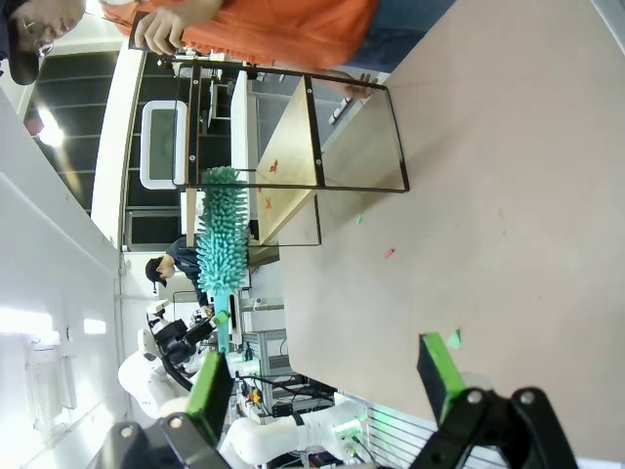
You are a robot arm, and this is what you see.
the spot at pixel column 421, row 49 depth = 48.2 cm
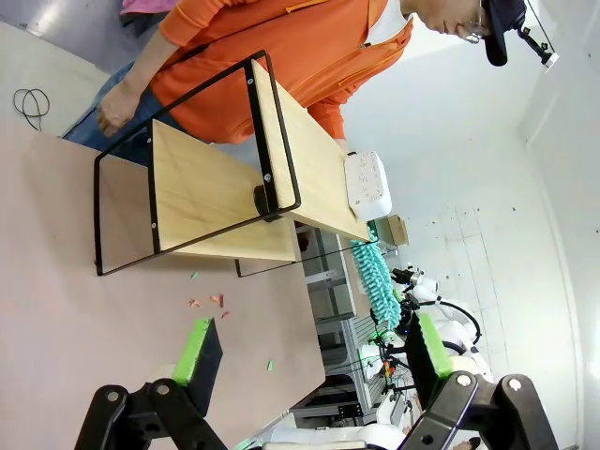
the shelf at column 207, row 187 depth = 54.4 cm
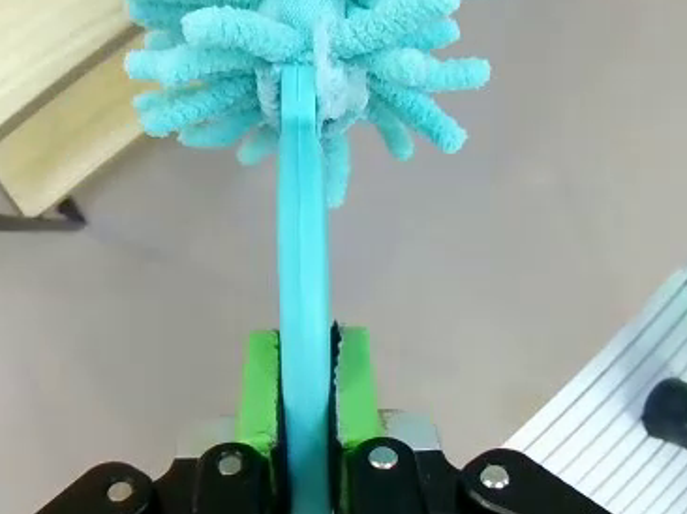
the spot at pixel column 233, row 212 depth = 53.1 cm
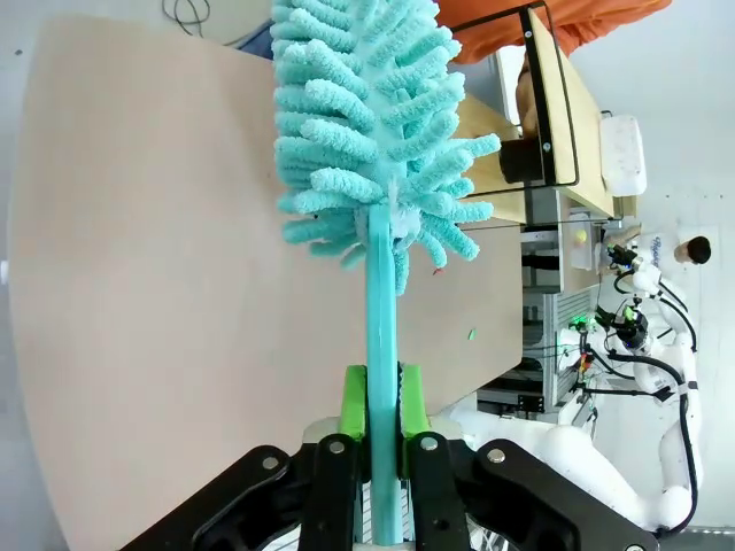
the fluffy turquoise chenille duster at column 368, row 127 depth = 13.0 cm
